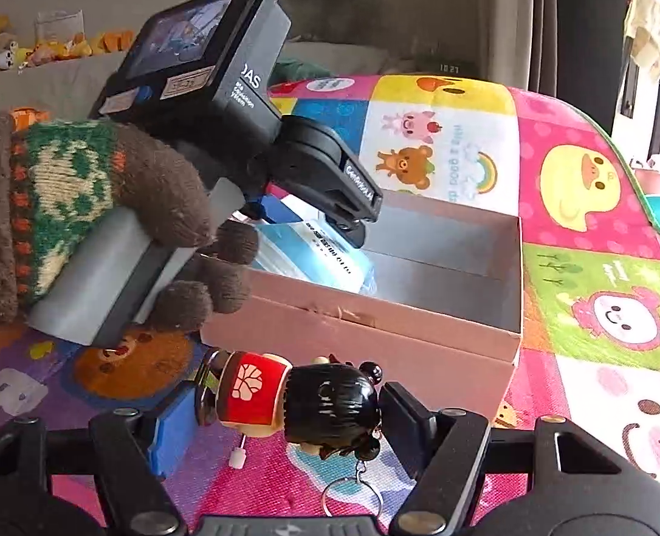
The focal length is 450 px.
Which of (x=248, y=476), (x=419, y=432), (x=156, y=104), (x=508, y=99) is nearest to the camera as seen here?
(x=419, y=432)

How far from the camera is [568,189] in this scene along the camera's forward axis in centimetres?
51.0

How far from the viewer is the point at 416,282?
0.400 metres

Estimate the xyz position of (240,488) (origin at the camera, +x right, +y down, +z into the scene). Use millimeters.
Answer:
(-43, 110, 204)

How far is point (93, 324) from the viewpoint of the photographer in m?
0.161

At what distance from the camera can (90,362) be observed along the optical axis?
0.275 metres

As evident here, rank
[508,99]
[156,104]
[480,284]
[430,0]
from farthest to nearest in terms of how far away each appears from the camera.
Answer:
[430,0] → [508,99] → [480,284] → [156,104]

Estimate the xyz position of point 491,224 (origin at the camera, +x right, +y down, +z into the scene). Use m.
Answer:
(0.146, -0.039, 0.389)

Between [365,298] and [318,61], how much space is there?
3.541 ft

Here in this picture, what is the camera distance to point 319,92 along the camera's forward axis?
24.24 inches

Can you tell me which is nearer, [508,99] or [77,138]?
[77,138]

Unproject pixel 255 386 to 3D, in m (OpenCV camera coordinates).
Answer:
(-0.020, 0.032, 0.118)

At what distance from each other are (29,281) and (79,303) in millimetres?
22

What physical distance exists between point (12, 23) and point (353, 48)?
168.7cm

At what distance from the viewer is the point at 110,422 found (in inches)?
3.21

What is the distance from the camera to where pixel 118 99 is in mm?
190

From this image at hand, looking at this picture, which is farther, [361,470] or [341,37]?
[341,37]

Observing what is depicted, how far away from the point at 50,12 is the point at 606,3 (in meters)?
2.050

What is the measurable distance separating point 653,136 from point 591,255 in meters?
3.580

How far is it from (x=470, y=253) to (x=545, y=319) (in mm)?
93

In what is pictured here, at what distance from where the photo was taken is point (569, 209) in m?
0.506

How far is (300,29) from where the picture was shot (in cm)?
122.8
